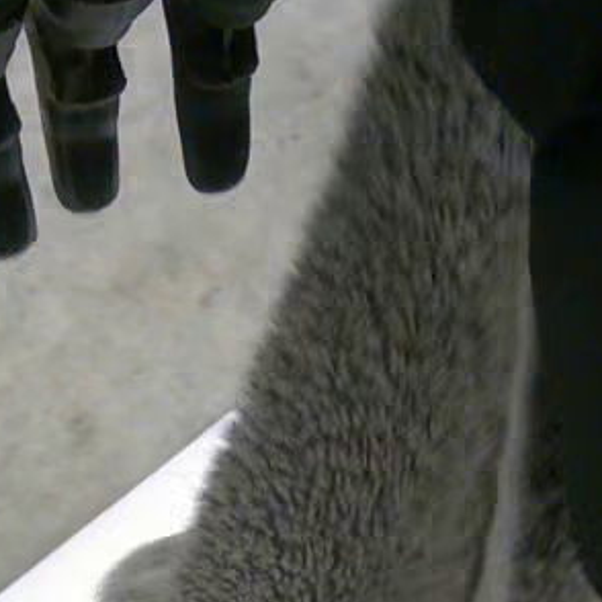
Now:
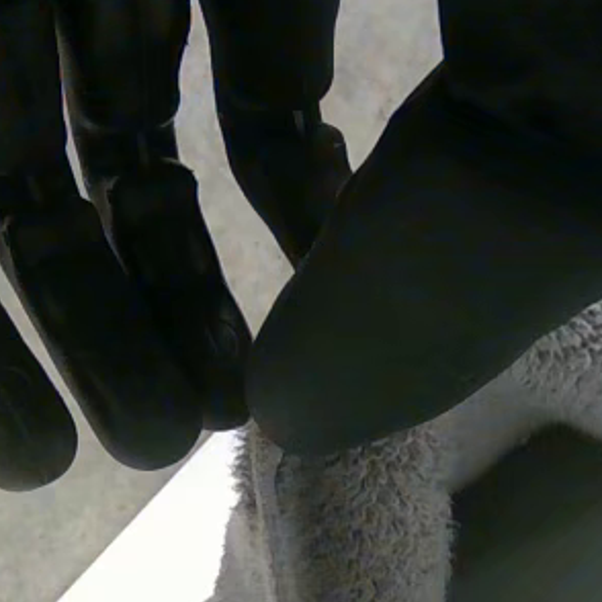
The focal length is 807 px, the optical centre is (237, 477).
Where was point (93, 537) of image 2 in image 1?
out of view
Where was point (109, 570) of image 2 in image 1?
out of view
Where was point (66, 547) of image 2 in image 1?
out of view
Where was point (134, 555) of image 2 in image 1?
out of view
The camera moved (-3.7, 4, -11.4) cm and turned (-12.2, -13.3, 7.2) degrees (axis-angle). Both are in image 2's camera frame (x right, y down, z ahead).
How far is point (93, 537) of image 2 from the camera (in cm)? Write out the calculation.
Same point in image 1: out of view, so can't triangulate
Depth by eye ≈ 72.5 cm
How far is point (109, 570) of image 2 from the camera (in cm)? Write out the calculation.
Same point in image 1: out of view, so can't triangulate
Depth by eye ≈ 67.7 cm
